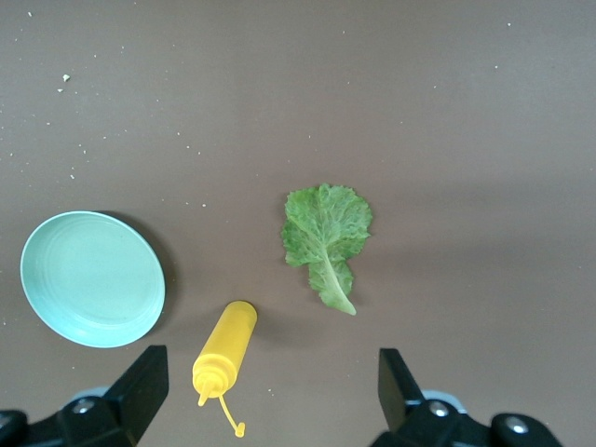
Input: Align with the mint-green plate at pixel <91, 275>: left or right? Tell me briefly.
Output: Left, I think.
Input: From the hand camera, give the yellow squeeze bottle's vertical offset from the gripper centerline. [inches] Answer in a sentence.
Output: Moving 4.2 inches down aligns it.
Input: What's the lateral misalignment of the lettuce leaf relative to the jaws, in inches? Tell me briefly.
Output: Approximately 1.8 inches to the right.
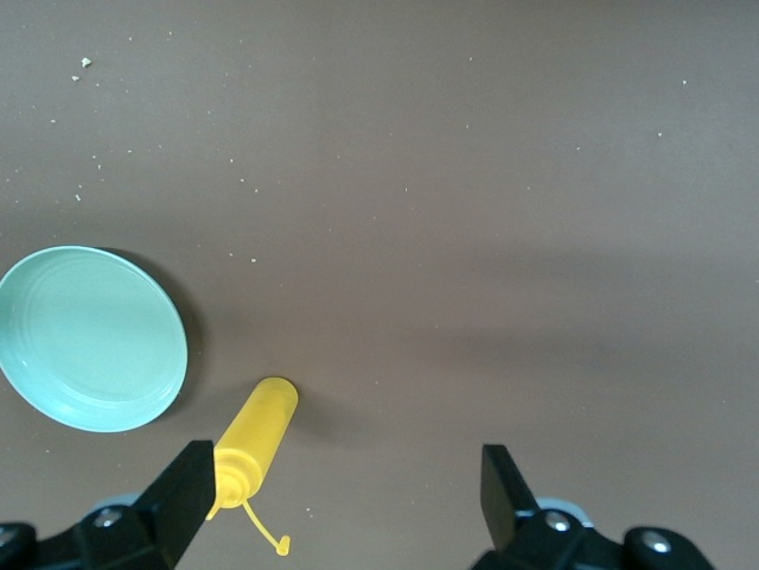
Input: Align with the mint-green plate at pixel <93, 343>: left or right? Tell me briefly.
Output: Left, I think.
Input: What's the lateral misalignment of the yellow squeeze bottle relative to the jaws, in inches? Tell me briefly.
Output: Approximately 3.8 inches to the left.
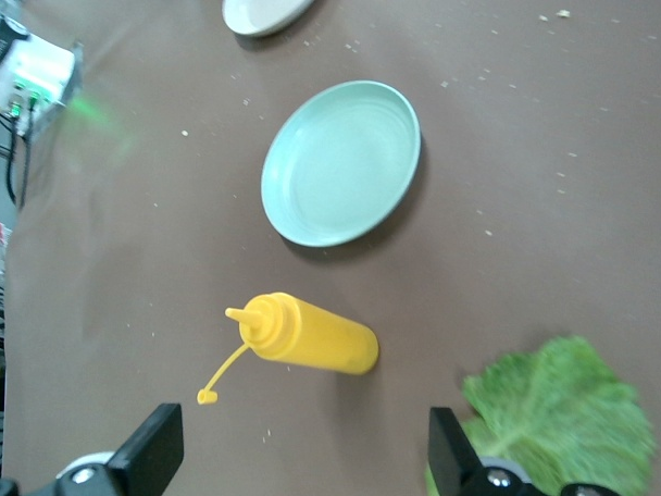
Input: Align with the yellow squeeze bottle: left or right? Tell me briefly.
Output: Left, I think.
Input: What's the lateral misalignment of the plate at pixel <340, 162> relative to the jaws, in inches? Tell me briefly.
Output: Approximately 0.7 inches to the right.
